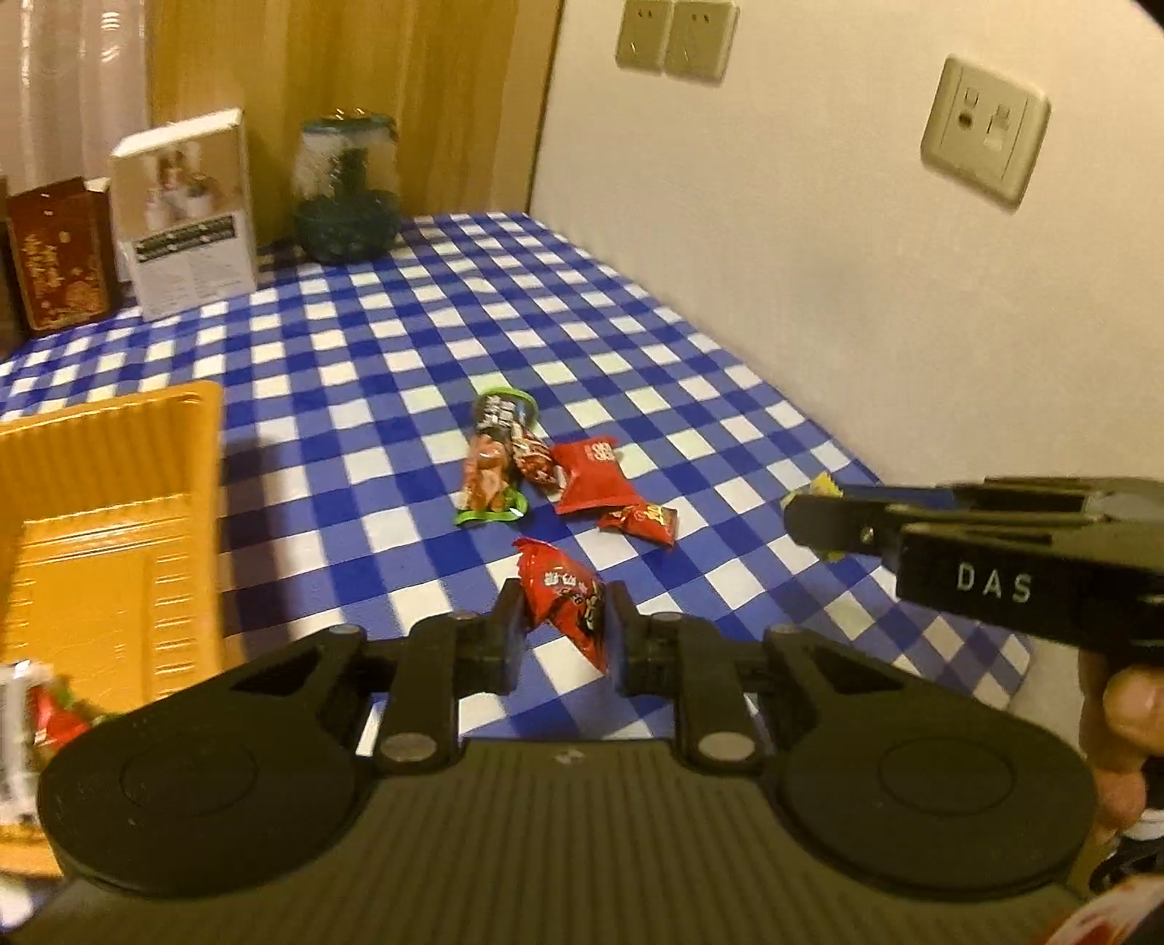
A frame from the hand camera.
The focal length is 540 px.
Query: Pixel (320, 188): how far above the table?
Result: Its height is 9.7 cm.
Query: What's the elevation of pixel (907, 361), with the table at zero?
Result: It's 9.8 cm up.
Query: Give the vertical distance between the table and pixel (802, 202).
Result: It's 16.9 cm up.
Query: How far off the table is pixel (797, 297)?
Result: Its height is 8.8 cm.
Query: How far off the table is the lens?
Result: The camera is at 24.2 cm.
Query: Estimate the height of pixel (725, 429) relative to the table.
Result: It's 0.0 cm up.
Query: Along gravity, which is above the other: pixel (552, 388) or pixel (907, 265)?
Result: It's pixel (907, 265).
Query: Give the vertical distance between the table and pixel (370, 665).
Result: It's 14.9 cm up.
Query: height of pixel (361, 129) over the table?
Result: Its height is 15.8 cm.
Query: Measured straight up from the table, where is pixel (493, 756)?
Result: Its height is 17.4 cm.
